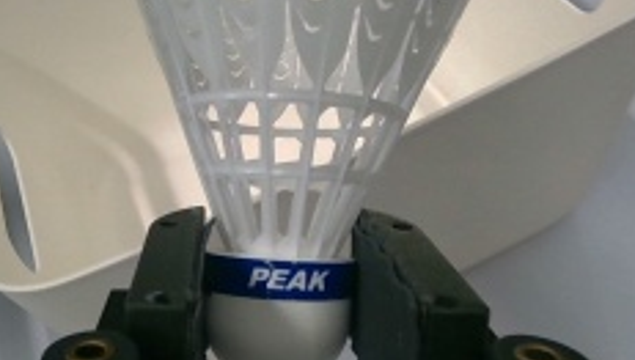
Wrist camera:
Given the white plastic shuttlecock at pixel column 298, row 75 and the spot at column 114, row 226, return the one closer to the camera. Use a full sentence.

Out of the white plastic shuttlecock at pixel column 298, row 75 and the spot at column 114, row 226, closest to the camera is the white plastic shuttlecock at pixel column 298, row 75.

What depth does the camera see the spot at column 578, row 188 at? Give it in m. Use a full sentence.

The distance between the lens and the spot at column 578, row 188 is 0.278 m.

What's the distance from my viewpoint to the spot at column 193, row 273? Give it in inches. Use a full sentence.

The spot at column 193, row 273 appears at a camera distance of 3.1 in.

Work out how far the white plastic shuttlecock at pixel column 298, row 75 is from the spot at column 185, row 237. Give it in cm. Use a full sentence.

The actual distance between the white plastic shuttlecock at pixel column 298, row 75 and the spot at column 185, row 237 is close to 3.1 cm.

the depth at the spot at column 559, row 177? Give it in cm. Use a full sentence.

The depth of the spot at column 559, row 177 is 25.7 cm.

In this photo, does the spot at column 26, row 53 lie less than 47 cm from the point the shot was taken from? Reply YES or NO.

YES

